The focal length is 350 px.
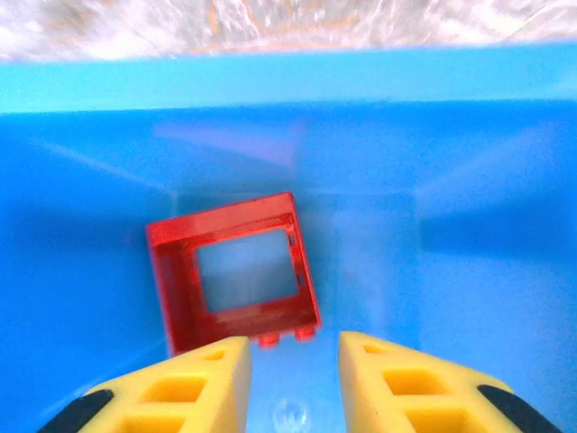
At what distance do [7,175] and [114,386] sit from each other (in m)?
0.061

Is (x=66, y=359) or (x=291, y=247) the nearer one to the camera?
(x=66, y=359)

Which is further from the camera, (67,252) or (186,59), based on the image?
(67,252)

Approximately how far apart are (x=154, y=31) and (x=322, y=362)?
0.204 m

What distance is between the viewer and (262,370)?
6.91 inches

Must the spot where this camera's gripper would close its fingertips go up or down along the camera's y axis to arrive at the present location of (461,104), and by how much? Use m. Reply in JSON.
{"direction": "up", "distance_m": 0.059}

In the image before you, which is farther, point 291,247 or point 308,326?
point 291,247

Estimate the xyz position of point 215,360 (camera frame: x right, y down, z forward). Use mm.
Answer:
(-16, 31, 77)

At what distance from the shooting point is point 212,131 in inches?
3.62

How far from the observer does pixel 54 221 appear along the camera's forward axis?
0.340ft

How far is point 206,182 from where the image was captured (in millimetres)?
158

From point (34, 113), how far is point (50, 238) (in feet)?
0.133

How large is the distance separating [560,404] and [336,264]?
10.6 centimetres

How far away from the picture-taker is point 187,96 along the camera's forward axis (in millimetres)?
76

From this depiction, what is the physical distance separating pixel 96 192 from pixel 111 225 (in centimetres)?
1.5

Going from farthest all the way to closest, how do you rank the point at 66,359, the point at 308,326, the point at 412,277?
the point at 412,277, the point at 308,326, the point at 66,359

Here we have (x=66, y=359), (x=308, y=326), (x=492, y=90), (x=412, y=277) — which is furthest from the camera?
(x=412, y=277)

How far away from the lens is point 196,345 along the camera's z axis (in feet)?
0.539

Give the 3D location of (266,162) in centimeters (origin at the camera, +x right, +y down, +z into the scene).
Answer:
(-0.8, -1.9, 12.5)

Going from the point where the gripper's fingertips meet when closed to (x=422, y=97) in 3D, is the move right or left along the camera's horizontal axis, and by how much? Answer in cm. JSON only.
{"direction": "right", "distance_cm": 2.7}

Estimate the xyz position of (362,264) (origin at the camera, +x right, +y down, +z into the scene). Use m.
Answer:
(0.036, 0.024, 0.176)

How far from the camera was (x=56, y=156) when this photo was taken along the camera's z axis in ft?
0.334

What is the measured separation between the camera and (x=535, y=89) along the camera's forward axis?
7.0cm

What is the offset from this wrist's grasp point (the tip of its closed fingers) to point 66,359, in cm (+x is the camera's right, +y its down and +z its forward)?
(-7.1, 0.9, 1.5)

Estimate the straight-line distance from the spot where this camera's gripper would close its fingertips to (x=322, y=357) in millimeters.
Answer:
89

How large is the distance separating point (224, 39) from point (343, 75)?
5.87 inches

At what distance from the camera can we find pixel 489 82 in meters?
0.071
